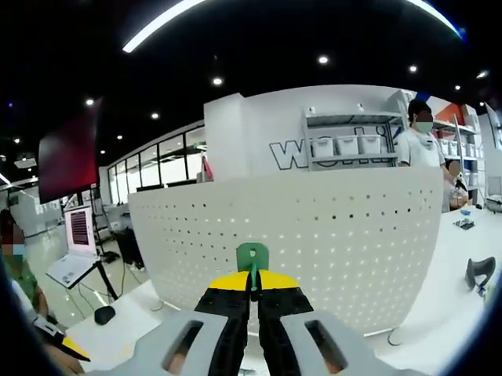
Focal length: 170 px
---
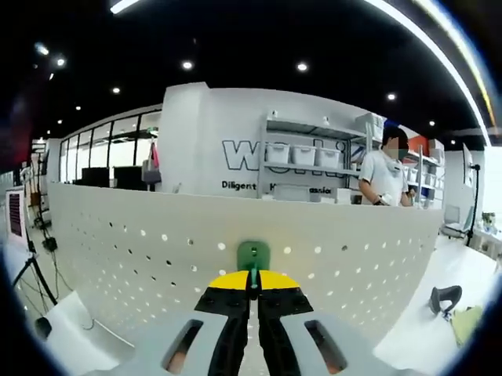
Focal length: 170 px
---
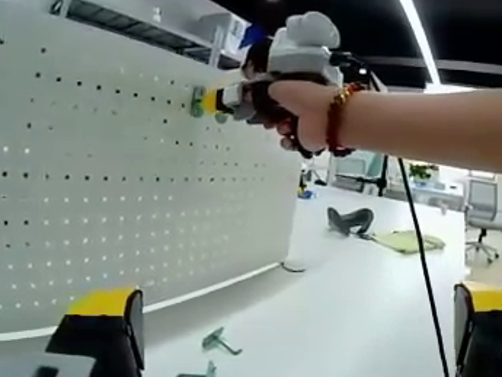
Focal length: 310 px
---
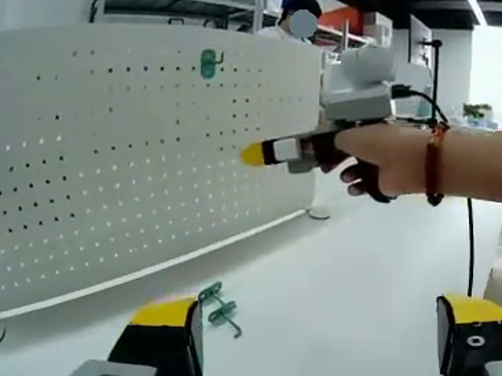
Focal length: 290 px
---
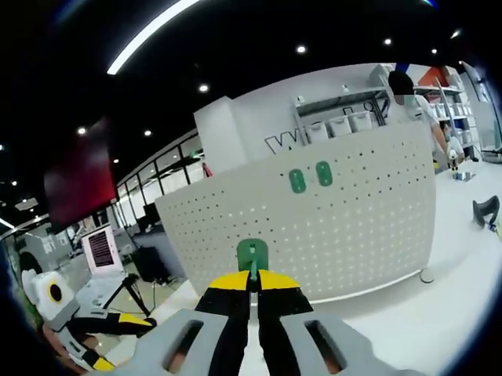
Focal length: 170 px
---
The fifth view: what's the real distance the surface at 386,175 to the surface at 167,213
Roughly 53.5 centimetres
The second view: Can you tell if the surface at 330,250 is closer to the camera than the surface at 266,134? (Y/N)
Y
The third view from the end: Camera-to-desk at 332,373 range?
Roughly 34.0 centimetres
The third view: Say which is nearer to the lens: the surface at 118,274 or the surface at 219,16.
The surface at 118,274
